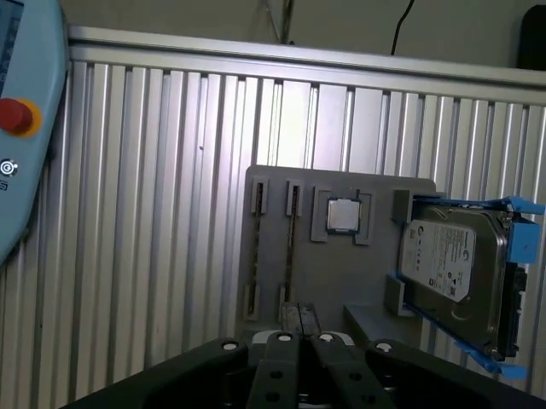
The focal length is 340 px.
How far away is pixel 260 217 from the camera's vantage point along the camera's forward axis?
1.165 ft

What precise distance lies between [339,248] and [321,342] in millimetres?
259

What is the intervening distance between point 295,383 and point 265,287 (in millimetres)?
283

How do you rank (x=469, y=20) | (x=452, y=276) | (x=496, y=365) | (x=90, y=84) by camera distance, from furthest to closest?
(x=469, y=20), (x=90, y=84), (x=452, y=276), (x=496, y=365)

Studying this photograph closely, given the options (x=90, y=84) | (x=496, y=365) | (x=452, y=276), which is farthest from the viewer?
(x=90, y=84)

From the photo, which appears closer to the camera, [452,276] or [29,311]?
[452,276]

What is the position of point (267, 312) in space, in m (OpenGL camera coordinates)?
(-0.007, -0.111, -0.361)

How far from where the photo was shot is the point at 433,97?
0.37m

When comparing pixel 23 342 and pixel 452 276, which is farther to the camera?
pixel 23 342

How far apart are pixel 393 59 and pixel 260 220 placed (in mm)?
225

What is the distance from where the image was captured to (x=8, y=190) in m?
0.32

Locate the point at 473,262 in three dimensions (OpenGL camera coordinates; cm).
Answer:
(14.6, -4.0, -24.4)

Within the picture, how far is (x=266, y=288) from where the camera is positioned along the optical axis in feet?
1.18

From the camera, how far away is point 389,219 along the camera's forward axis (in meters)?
0.36

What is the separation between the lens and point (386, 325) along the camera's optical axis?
1.212 ft

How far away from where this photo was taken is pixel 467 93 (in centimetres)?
36.7

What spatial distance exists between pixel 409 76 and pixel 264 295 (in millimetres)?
285

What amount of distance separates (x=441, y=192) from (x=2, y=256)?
441 millimetres

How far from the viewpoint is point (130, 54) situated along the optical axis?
35.0 centimetres

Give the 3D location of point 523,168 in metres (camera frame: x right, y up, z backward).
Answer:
(0.281, 0.045, -0.375)

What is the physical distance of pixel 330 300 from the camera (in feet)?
1.20

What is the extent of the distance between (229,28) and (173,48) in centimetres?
86.2

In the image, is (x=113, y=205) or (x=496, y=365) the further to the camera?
(x=113, y=205)
